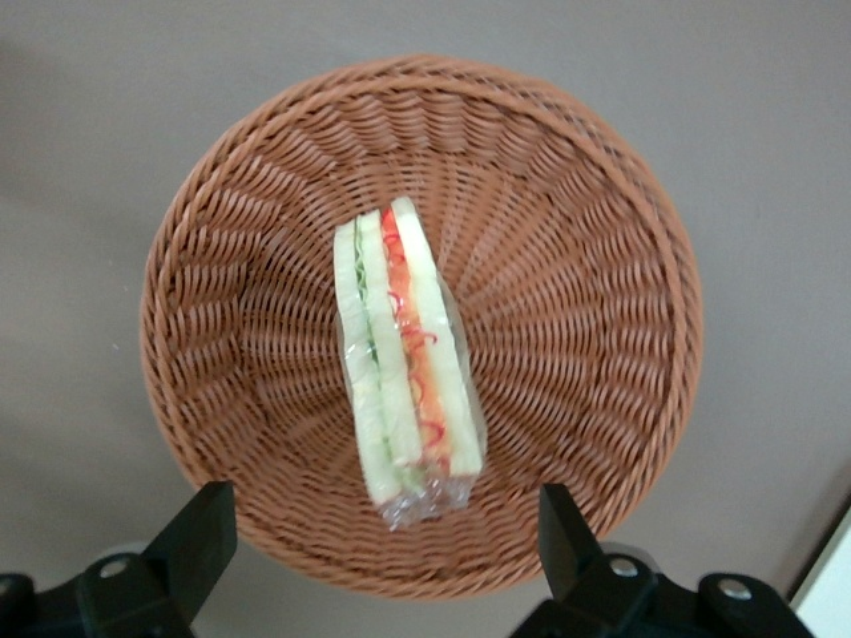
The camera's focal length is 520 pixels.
Query: If this photo were flipped left to right, which half would the part of the basket located at 572,266 appear in, right or left?
(A) right
(B) left
Result: (B)
Query: Measuring x from the photo's centre, increasing to the right, is the basket located at 572,266's horizontal error negative or positive?
(A) positive
(B) negative
Result: (A)
